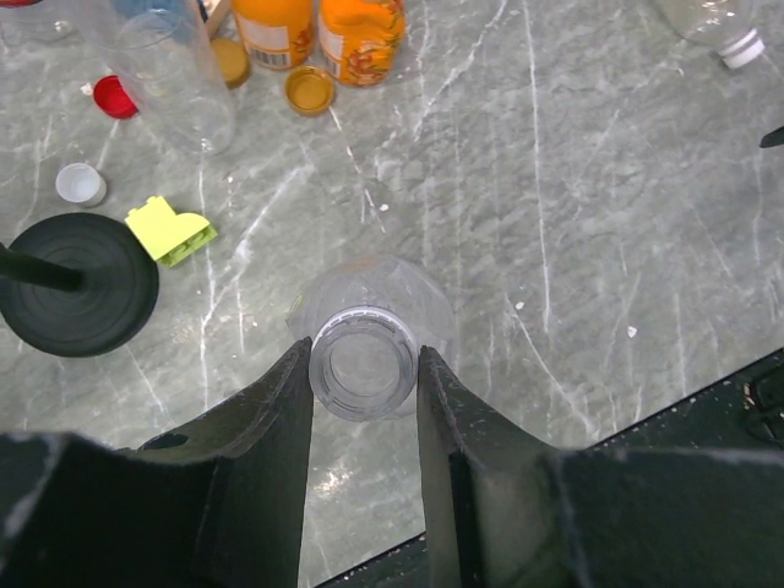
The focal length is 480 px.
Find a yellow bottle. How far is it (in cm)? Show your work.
Pixel: (276, 27)
Opposite edges: (240, 34), (312, 34)
Apparent size = 312 - 240 = 72 px
Physical size ≈ 5.6 cm
Distance = focal length * physical size / apparent size = 480 * 5.6 / 72 = 37.3 cm
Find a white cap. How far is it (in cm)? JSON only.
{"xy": [750, 48], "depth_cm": 44.4}
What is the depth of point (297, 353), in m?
0.13
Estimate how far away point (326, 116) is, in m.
0.41
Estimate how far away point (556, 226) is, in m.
0.43
